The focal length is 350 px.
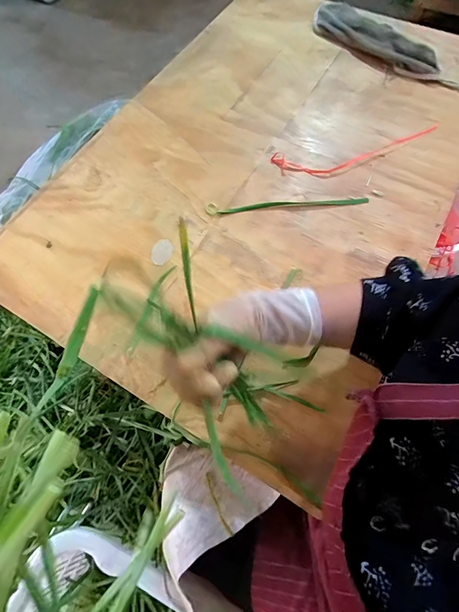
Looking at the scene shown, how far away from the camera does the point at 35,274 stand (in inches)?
21.09

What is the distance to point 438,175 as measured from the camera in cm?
55.6

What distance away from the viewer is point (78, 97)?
1.646 meters

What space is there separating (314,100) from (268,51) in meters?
0.165

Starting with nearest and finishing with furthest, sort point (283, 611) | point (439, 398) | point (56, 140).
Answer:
point (439, 398), point (283, 611), point (56, 140)

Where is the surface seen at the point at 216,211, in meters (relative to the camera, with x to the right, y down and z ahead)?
(-0.020, -0.156, 0.550)

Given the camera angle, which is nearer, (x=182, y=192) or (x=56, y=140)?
(x=182, y=192)

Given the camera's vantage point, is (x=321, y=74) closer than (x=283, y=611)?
No

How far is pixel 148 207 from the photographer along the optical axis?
0.564 metres

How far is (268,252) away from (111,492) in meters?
0.507

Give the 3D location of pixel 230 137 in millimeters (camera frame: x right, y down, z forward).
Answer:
(3, -311, 611)

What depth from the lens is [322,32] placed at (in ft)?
2.372

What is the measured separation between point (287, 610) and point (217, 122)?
0.717m

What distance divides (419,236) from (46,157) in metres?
0.829

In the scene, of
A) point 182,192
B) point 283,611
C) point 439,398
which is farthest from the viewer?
point 182,192

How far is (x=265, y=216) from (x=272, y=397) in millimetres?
273

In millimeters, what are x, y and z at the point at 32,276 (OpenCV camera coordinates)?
(-297, -48, 535)

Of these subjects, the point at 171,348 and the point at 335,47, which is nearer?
the point at 171,348

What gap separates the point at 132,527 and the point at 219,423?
0.336 m

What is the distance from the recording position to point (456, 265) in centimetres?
114.1

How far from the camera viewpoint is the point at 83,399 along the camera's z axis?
0.756m

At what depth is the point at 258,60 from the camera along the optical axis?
2.241 feet

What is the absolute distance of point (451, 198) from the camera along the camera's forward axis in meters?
0.536
